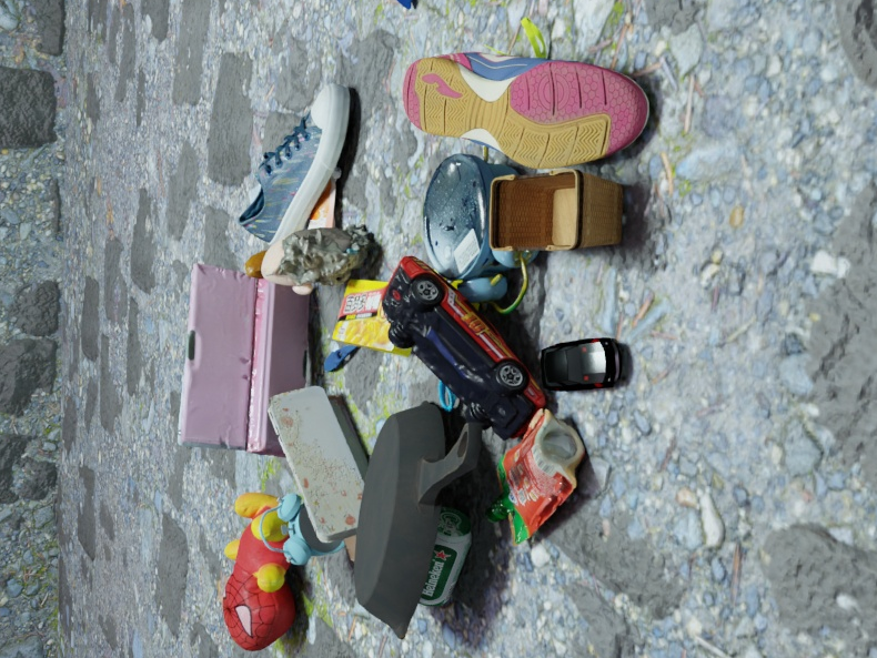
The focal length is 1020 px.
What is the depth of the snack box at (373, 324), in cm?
114.2
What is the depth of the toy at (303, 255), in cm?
120.5
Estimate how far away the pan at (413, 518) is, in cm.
97.8
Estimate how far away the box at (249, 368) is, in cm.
127.6
